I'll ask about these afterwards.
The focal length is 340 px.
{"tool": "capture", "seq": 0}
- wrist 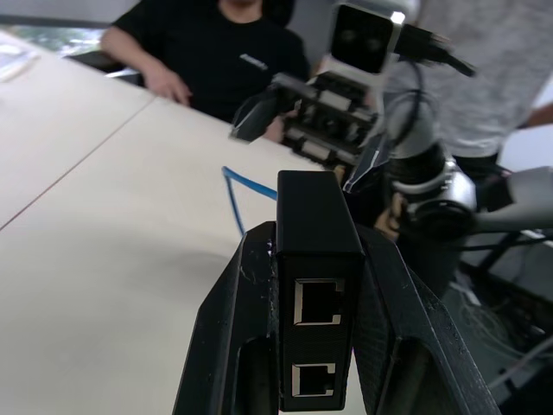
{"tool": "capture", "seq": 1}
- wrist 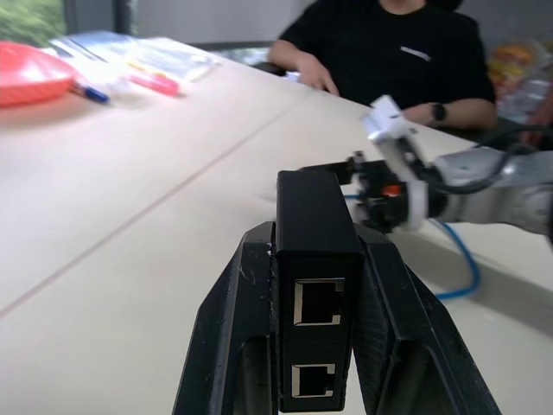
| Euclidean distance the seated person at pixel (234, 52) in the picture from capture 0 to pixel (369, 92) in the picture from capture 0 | 857mm |
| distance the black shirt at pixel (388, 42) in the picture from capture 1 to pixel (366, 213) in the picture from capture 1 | 824mm |
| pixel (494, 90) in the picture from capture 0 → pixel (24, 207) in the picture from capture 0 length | 950mm |
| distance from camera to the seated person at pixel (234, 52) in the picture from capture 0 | 984mm |
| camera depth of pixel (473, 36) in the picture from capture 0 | 756mm |
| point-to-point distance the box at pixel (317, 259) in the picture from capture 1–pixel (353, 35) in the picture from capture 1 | 1056mm |
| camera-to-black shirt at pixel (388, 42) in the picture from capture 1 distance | 934mm |
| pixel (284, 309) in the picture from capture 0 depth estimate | 74mm |
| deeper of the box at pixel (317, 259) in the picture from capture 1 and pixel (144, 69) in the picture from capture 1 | pixel (144, 69) in the picture from capture 1 |
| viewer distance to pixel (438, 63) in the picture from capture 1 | 912mm |
